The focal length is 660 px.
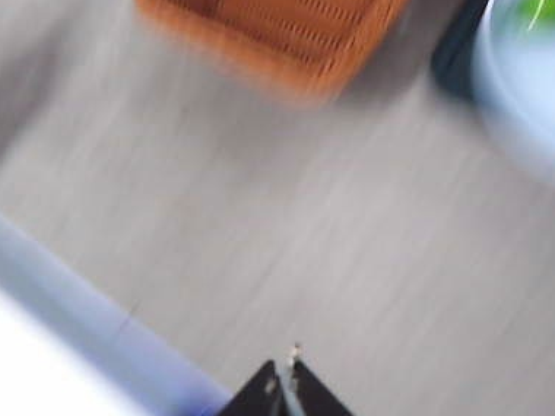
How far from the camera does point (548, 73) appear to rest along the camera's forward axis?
0.43 m

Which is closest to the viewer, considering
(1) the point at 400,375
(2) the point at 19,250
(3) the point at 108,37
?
(1) the point at 400,375

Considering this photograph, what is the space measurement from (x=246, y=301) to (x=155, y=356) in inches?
2.99

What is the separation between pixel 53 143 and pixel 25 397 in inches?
8.21

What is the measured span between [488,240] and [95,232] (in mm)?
290

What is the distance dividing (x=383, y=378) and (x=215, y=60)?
0.28m

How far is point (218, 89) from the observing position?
0.52m

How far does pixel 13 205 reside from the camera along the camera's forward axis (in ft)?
1.79

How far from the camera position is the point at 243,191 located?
1.575 ft

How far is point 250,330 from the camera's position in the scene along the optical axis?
440 mm

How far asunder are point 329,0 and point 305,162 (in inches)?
4.88

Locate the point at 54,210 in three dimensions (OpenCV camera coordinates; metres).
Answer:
(-0.178, 0.003, 0.531)

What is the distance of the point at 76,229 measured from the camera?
1.698ft

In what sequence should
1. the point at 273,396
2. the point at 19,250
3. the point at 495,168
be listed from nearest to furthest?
the point at 273,396, the point at 495,168, the point at 19,250

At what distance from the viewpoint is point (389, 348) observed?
40.5 centimetres

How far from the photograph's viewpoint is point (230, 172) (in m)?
0.49

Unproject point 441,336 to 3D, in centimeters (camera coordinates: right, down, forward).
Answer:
(10.0, 7.9, 39.7)

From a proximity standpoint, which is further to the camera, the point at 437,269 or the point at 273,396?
the point at 437,269

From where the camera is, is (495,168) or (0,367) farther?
(0,367)

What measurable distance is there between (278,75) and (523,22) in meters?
0.16

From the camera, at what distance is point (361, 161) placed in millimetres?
457

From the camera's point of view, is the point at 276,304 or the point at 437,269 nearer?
the point at 437,269

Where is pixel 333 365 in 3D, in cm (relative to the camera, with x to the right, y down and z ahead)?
(3.6, 10.0, 41.2)
